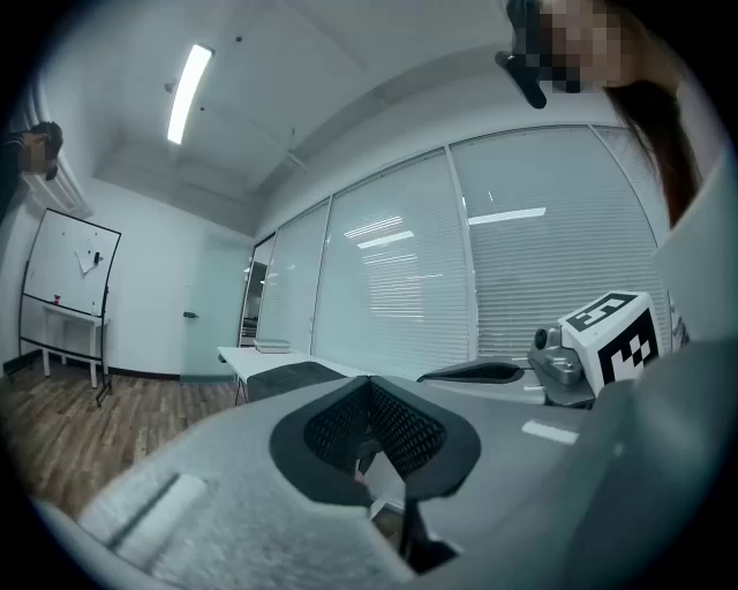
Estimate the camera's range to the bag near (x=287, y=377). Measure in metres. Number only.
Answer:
0.522
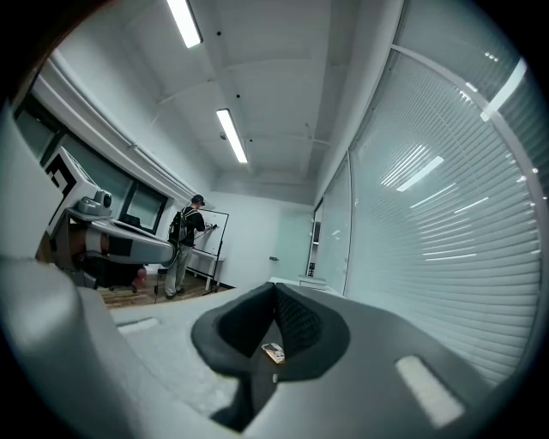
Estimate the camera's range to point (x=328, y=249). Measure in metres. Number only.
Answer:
1.547
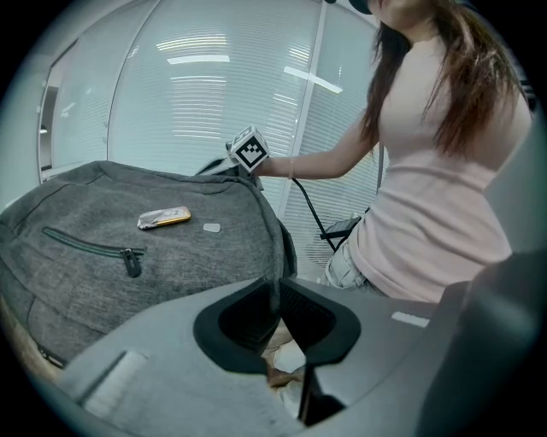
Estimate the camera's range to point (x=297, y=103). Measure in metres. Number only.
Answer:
0.516
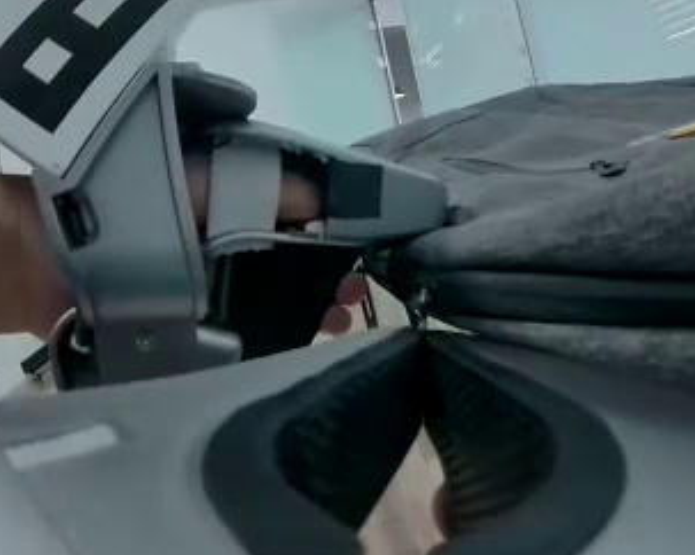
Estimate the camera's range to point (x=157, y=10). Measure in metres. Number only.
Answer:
0.064
